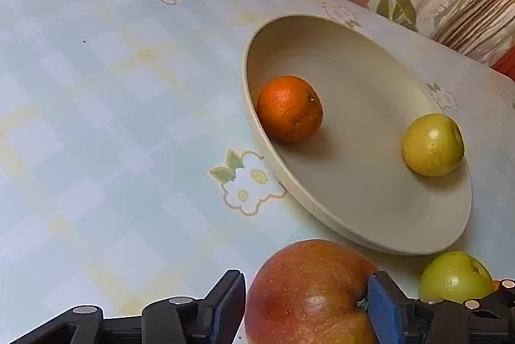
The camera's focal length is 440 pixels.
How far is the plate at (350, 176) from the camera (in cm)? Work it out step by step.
Physical size ≈ 18.8 cm
Opposite edges: (254, 36), (457, 239)
Apparent size = √((457 - 254)² + (239 - 36)²) = 287 px
Depth = focal length · physical size / apparent size = 440 · 18.8 / 287 = 28.8 cm
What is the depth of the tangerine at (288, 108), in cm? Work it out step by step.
Physical size ≈ 3.8 cm
Opposite edges: (278, 77), (299, 140)
Apparent size = √((299 - 278)² + (140 - 77)²) = 66 px
Depth = focal length · physical size / apparent size = 440 · 3.8 / 66 = 25.3 cm
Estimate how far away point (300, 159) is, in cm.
26.5
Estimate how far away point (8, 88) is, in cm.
18.1
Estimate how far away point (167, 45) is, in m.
0.258
